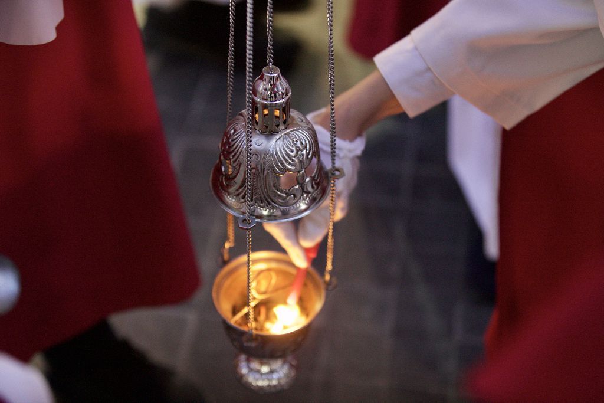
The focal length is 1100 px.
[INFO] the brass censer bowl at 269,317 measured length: 0.142 meters.
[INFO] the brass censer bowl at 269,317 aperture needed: 0.093 meters.
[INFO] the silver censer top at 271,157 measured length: 0.132 meters.
